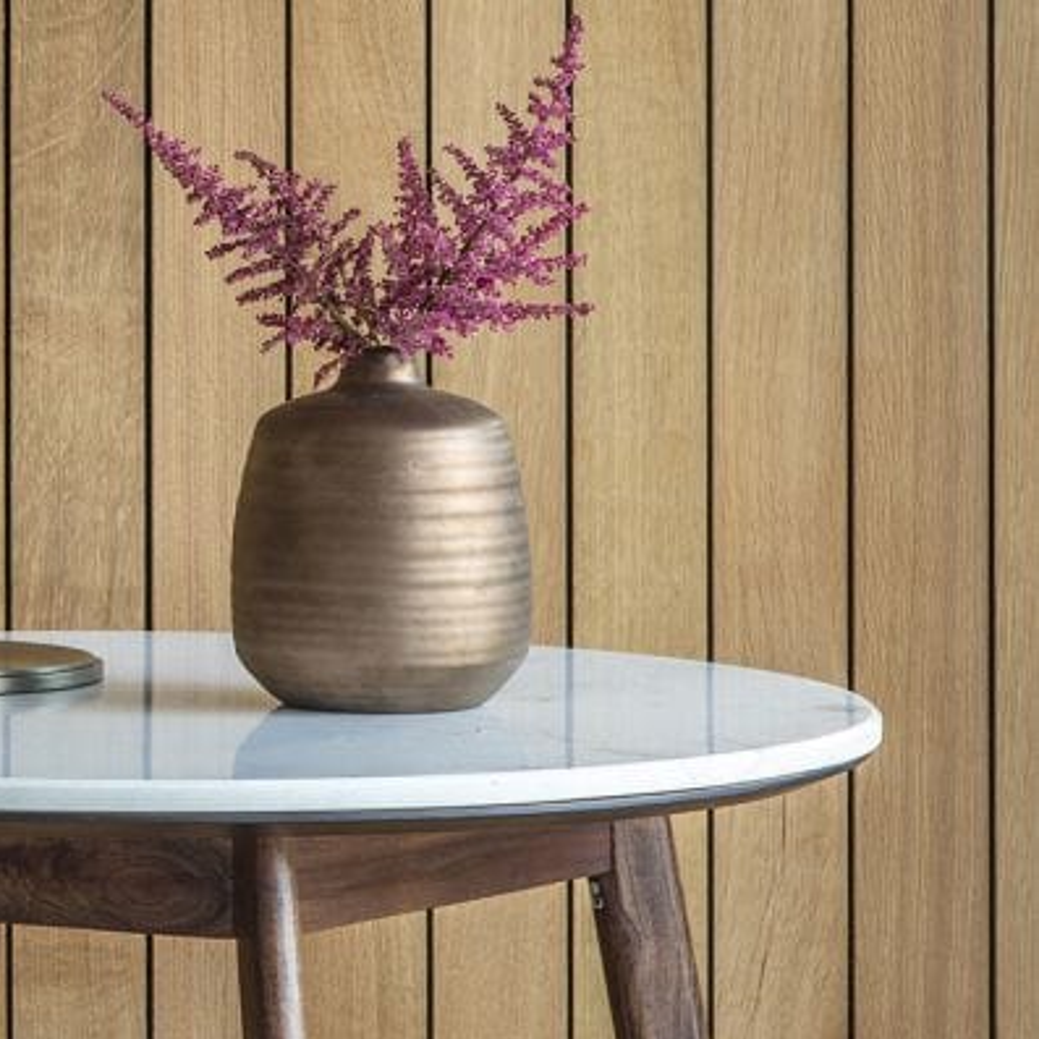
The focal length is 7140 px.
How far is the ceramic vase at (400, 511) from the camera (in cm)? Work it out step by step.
Endpoints: (380, 352), (380, 713)
Real size ≈ 18.9 cm
Size in the image = 713 - 352 = 361 px
Depth = focal length · real size / size in the image = 7140 · 18.9 / 361 = 373.8 cm
